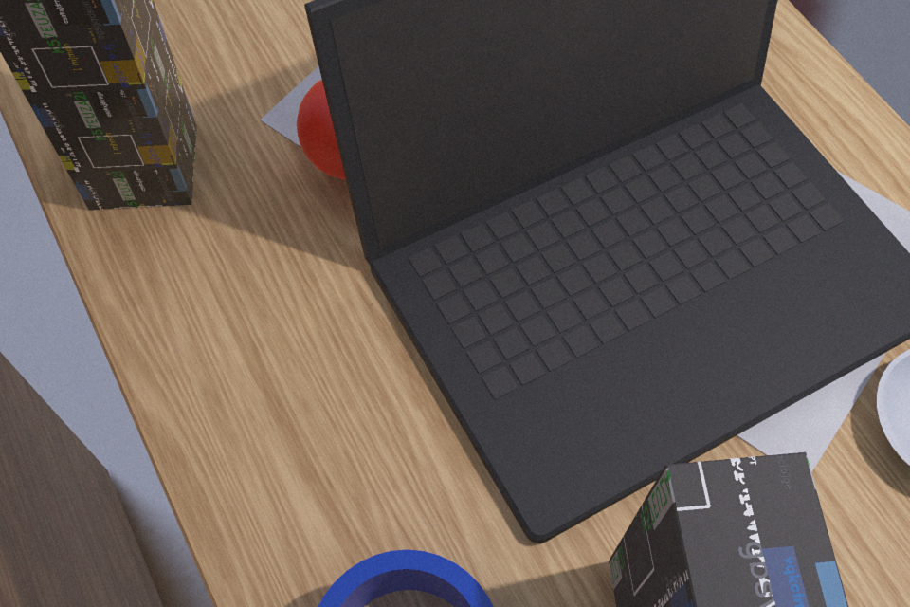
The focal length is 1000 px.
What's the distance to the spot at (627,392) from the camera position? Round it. about 59 cm
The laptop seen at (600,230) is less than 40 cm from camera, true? no
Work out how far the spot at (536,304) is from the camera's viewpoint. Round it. about 62 cm
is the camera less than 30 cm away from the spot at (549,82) no
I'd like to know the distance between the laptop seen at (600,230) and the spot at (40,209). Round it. about 125 cm
